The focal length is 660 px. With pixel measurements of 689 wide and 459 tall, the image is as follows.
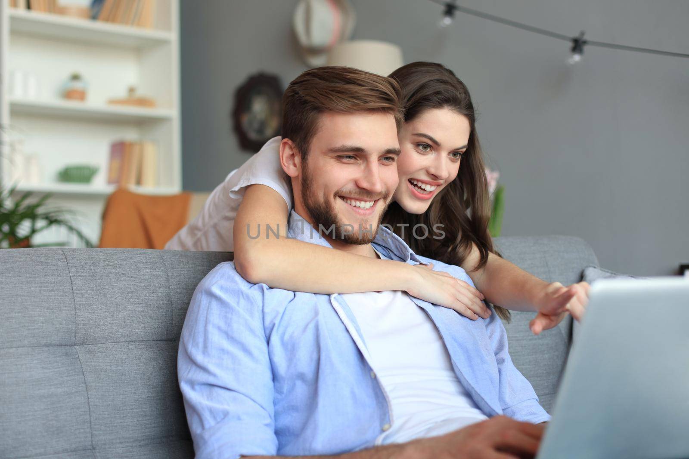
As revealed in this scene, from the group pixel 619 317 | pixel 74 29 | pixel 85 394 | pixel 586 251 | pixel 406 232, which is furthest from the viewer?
pixel 74 29

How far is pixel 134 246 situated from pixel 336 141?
167 cm

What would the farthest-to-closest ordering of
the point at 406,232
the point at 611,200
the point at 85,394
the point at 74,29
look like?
the point at 74,29 → the point at 611,200 → the point at 406,232 → the point at 85,394

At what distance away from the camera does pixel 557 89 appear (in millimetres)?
2504

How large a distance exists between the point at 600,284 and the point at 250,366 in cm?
58

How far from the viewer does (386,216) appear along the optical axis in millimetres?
1663

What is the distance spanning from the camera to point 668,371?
745 mm

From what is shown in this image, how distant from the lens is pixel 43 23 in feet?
11.8

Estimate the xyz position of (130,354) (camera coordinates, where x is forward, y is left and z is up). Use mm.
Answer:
(1158, 378, -222)

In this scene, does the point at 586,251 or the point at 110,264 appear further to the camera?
the point at 586,251

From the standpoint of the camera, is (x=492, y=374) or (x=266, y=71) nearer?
(x=492, y=374)

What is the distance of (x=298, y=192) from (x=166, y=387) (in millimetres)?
460

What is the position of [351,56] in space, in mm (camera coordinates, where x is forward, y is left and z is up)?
(2793, -30, 736)

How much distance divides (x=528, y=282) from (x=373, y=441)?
19.3 inches

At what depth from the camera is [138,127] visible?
13.9 feet

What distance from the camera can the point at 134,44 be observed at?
4105 millimetres

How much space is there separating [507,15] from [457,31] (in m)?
0.25

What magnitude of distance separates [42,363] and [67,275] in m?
0.16

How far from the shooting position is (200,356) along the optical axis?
3.43ft

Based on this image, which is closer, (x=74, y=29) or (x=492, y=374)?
(x=492, y=374)

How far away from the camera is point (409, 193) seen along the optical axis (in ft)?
4.99

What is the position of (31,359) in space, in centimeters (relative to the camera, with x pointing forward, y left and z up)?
(106, 50, -21)

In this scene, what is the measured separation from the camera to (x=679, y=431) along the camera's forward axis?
0.81 m
